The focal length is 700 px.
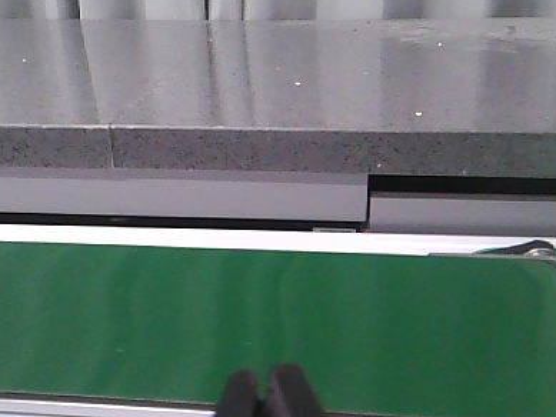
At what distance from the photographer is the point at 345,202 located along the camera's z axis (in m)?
0.622

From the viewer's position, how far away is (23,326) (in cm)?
35.9

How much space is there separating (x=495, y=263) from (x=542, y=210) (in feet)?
0.718

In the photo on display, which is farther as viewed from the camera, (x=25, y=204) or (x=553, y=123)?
(x=25, y=204)

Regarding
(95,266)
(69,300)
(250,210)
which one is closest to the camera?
(69,300)

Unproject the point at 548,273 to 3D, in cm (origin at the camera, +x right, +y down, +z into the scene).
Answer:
(15.3, 3.7, 40.6)

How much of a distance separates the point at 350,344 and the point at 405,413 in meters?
0.053

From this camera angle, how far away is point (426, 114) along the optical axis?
24.36 inches

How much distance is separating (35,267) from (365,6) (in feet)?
3.082

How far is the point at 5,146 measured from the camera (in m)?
0.611

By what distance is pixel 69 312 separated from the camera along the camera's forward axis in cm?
37.2

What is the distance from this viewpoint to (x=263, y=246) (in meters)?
0.600

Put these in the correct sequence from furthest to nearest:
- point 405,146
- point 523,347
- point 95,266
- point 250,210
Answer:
point 250,210 → point 405,146 → point 95,266 → point 523,347

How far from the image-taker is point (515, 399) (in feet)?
0.996

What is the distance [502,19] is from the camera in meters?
1.106

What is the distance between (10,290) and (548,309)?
0.292 metres

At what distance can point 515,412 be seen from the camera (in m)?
0.296

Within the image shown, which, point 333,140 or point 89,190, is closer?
point 333,140

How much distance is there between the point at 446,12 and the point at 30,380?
3.546 feet

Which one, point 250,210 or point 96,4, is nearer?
point 250,210

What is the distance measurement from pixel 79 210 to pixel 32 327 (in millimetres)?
301

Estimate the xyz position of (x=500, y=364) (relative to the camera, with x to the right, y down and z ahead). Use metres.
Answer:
(0.103, 0.072, 0.327)

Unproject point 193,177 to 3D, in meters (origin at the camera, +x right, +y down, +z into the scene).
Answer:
(-0.075, -0.027, 0.623)
